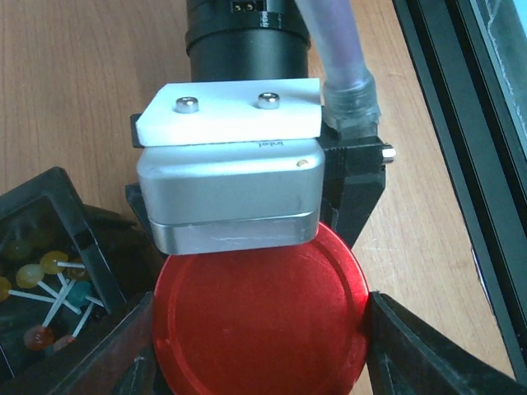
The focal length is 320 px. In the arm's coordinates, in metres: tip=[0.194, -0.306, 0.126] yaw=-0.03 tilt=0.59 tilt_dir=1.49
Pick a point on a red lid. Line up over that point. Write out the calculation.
Red lid: at (257, 321)
Where the gripper would land: (262, 315)
Offset right in the image ≈ -0.002 m
Offset up in the image ≈ -0.001 m
Image right, in the arm's axes = (cos(yaw), sin(yaw)) = (cos(-0.03), sin(-0.03)) = (1.000, -0.030)
Image up, in the arm's axes = (-sin(yaw), cos(yaw)) = (0.030, 1.000)
Move = offset right * image right + offset up * image up = -0.002 * (1.000, -0.030) + (-0.001) * (0.030, 1.000) = (-0.002, -0.001) m
New position = tip + move = (0.194, -0.306) + (-0.002, -0.001) = (0.192, -0.307) m
Distance to move = sqrt((-0.002)^2 + (-0.001)^2) = 0.002 m
Already lined up (within 0.02 m)? 0.002 < 0.02, so yes
